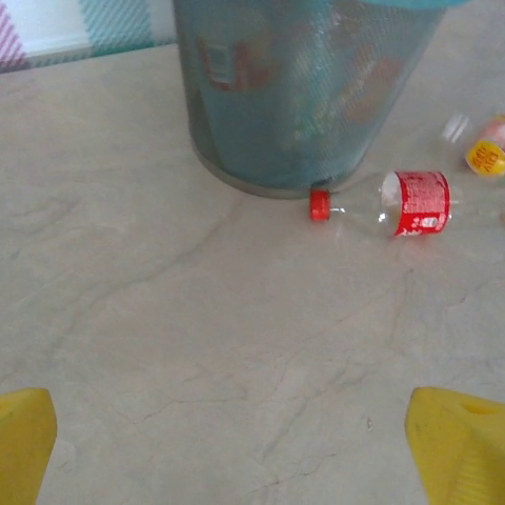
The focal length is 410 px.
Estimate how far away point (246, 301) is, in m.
0.388
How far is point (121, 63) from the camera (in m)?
0.556
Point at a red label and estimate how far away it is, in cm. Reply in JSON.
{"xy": [424, 189], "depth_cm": 39.0}
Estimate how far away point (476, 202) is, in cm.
43.3
